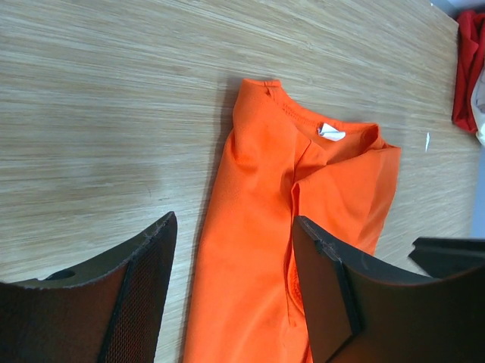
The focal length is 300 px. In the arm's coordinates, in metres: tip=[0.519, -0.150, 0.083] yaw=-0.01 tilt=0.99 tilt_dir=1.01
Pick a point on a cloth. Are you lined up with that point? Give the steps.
Cloth: pixel (282, 172)
Spot straight below the gripper: (177, 204)
Offset right in the image ≈ 0.089 m
Offset up in the image ≈ 0.020 m
Image right, in the arm's axes = (cos(yaw), sin(yaw)) = (cos(-0.01), sin(-0.01)) = (1.000, -0.010)
Image up, in the arm's axes = (-sin(yaw), cos(yaw)) = (0.010, 1.000)
Move = offset right * image right + offset up * image up = 0.089 * (1.000, -0.010) + 0.020 * (0.010, 1.000) = (0.089, 0.019) m
Goal = tip + move = (0.519, -0.150) + (0.089, 0.019) = (0.608, -0.131) m
Length of the move = sqrt(0.089^2 + 0.019^2) = 0.091 m
Lined up (within 0.02 m)? 0.091 >= 0.02, so no
